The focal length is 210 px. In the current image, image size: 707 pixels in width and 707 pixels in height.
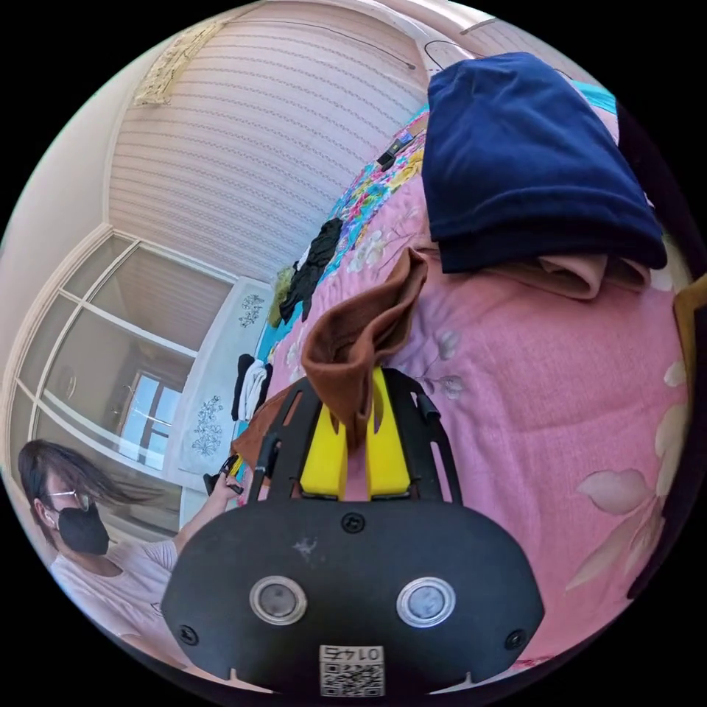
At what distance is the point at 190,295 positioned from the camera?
1788mm

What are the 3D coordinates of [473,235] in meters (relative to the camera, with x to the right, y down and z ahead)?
(0.102, -0.110, 0.144)

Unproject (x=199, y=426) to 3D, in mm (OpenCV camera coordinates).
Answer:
(-1026, 422, 1083)

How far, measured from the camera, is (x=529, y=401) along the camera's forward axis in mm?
110

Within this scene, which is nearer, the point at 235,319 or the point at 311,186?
the point at 311,186

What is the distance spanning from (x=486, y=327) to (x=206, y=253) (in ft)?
7.561

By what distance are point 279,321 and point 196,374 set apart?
0.732 metres

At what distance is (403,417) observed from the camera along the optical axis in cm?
8.1

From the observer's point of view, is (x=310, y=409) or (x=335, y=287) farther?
(x=335, y=287)

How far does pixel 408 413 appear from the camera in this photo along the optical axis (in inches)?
3.27

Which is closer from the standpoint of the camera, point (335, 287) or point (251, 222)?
point (335, 287)

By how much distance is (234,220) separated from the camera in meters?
1.305

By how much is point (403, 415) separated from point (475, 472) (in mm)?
100

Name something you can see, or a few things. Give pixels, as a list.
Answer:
- pants (360,339)
- navy garment (531,169)

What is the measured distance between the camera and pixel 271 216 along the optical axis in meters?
1.325

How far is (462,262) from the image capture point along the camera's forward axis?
0.179 metres

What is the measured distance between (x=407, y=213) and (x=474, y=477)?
1.375 ft

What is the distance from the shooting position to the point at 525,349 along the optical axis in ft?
0.397
